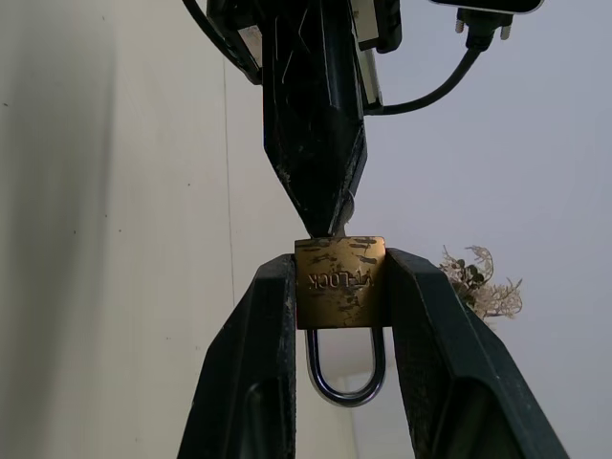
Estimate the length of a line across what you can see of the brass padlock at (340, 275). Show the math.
Real span ≈ 2.2 cm
Edge pixels: (339, 237), (342, 327)
Span in the image = √((342 − 339)² + (327 − 237)²) = 90 px
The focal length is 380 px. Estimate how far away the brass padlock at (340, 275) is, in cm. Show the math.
Distance from the camera = focal length × real span / span in the image = 380 × 2.2 / 90 = 9.3 cm
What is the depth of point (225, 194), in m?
0.38
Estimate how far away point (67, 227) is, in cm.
19.9
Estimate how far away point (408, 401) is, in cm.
7.5
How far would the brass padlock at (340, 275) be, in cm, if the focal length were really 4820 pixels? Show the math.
Distance from the camera = focal length × real span / span in the image = 4820 × 2.2 / 90 = 117.8 cm
